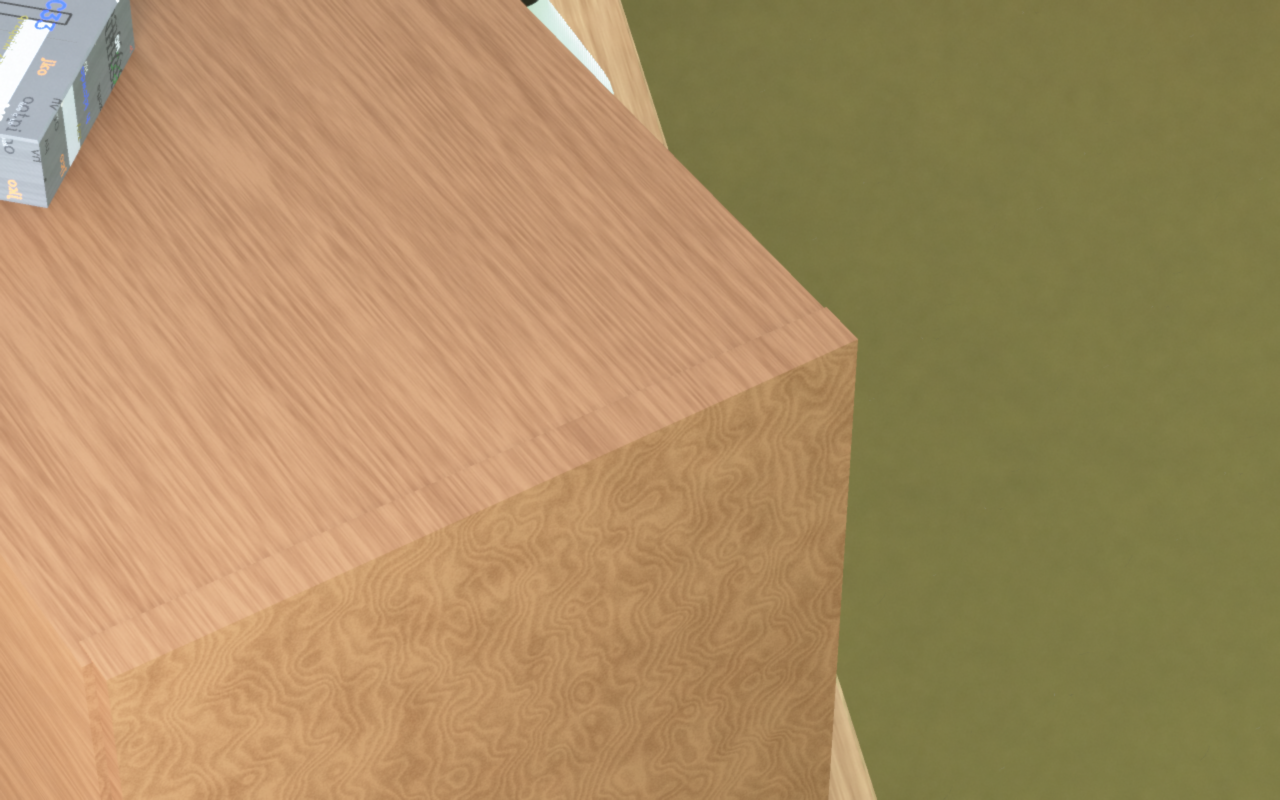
How far from the camera would you say the spot at 11,729 is?
Around 1.21 m
Which is farther away in this picture, the spot at 206,438 or the spot at 834,727?
The spot at 834,727
Give the depth of the spot at 529,193 relative to the camera.
Around 1.25 m
What's the distance from my viewpoint to the spot at 747,209?
Around 3.31 m
